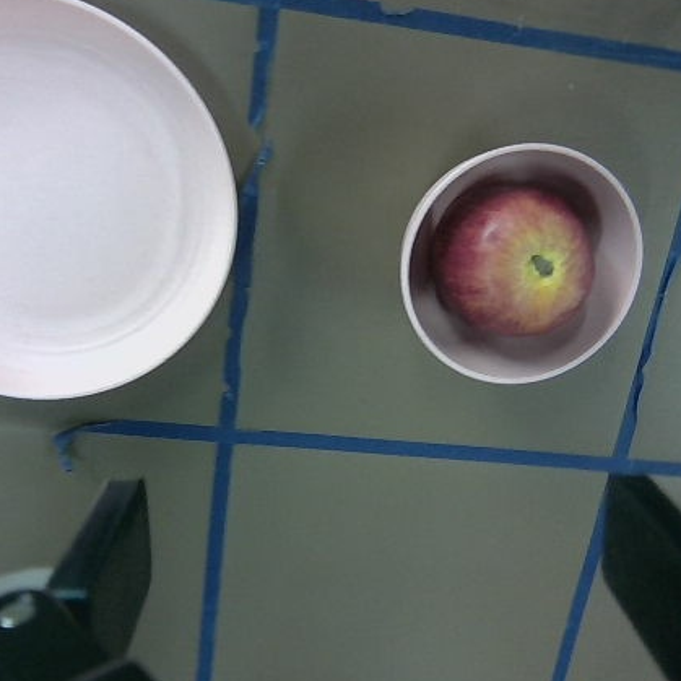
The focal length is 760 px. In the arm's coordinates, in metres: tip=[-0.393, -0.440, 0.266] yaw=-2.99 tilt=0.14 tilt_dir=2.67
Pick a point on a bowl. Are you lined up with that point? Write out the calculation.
Bowl: at (480, 355)
Going straight down, the gripper lands at: (296, 246)
Error right in the image ~ 0.091 m
Error up in the image ~ -0.051 m
Image right, in the arm's axes = (cos(yaw), sin(yaw)) = (cos(-2.99), sin(-2.99)) = (-0.989, -0.151)
Image up, in the arm's axes = (-sin(yaw), cos(yaw)) = (0.151, -0.989)
Move = error right * image right + error up * image up = 0.091 * (-0.989, -0.151) + (-0.051) * (0.151, -0.989) = (-0.098, 0.037) m
Target = tip + move = (-0.393, -0.440) + (-0.098, 0.037) = (-0.491, -0.403) m
Length of the move = sqrt((-0.098)**2 + 0.037**2) = 0.105 m
Lined up (within 0.02 m)? 0.105 >= 0.02, so no
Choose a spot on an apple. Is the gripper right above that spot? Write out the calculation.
Apple: at (512, 257)
Going straight down, the gripper lands at: (296, 246)
Error right in the image ~ 0.096 m
Error up in the image ~ 0.006 m
Image right, in the arm's axes = (cos(yaw), sin(yaw)) = (cos(-2.99), sin(-2.99)) = (-0.989, -0.151)
Image up, in the arm's axes = (-sin(yaw), cos(yaw)) = (0.151, -0.989)
Move = error right * image right + error up * image up = 0.096 * (-0.989, -0.151) + 0.006 * (0.151, -0.989) = (-0.094, -0.020) m
Target = tip + move = (-0.393, -0.440) + (-0.094, -0.020) = (-0.487, -0.460) m
Length of the move = sqrt((-0.094)**2 + (-0.020)**2) = 0.096 m
Lined up (within 0.02 m)? 0.096 >= 0.02, so no
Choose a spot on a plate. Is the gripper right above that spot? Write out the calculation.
Plate: at (18, 176)
Going straight down, the gripper lands at: (296, 246)
Error right in the image ~ -0.138 m
Error up in the image ~ 0.042 m
Image right, in the arm's axes = (cos(yaw), sin(yaw)) = (cos(-2.99), sin(-2.99)) = (-0.989, -0.151)
Image up, in the arm's axes = (-sin(yaw), cos(yaw)) = (0.151, -0.989)
Move = error right * image right + error up * image up = -0.138 * (-0.989, -0.151) + 0.042 * (0.151, -0.989) = (0.143, -0.021) m
Target = tip + move = (-0.393, -0.440) + (0.143, -0.021) = (-0.250, -0.461) m
Length of the move = sqrt(0.143**2 + (-0.021)**2) = 0.145 m
Lined up (within 0.02 m)? 0.145 >= 0.02, so no
